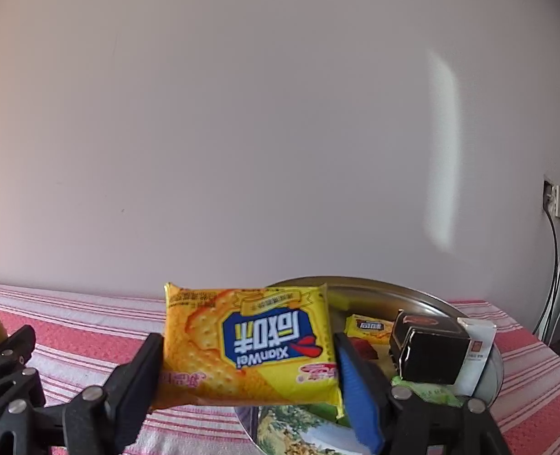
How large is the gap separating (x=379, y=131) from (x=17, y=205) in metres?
0.702

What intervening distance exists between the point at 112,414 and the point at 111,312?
379 mm

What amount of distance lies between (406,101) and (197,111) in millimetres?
346

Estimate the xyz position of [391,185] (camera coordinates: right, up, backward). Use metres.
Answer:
(0.188, 0.074, -0.446)

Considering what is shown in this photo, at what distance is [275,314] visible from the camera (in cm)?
11.1

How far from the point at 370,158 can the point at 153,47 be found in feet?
1.313

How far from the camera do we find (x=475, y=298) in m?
0.516

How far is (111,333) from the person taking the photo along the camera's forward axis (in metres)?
0.309

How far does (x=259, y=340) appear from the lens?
103 millimetres

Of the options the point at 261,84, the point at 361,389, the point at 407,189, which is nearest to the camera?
the point at 361,389

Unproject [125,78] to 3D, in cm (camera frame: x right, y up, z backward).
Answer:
(-24.3, 25.9, -36.9)

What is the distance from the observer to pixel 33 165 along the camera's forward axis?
37.9cm

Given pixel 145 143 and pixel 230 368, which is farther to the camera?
pixel 145 143

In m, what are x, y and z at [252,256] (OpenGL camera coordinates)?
(-0.043, -0.047, -0.448)

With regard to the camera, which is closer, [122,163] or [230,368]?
[230,368]

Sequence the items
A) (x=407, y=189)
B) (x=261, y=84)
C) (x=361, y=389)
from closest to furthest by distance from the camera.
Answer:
(x=361, y=389) < (x=261, y=84) < (x=407, y=189)

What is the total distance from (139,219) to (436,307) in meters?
0.463

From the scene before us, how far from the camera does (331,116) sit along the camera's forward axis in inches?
16.32

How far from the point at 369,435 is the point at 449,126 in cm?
53.7

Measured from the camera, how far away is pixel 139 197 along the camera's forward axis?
0.415 metres

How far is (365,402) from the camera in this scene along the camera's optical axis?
0.075 metres

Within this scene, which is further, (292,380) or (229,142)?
(229,142)

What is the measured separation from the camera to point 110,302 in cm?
39.5
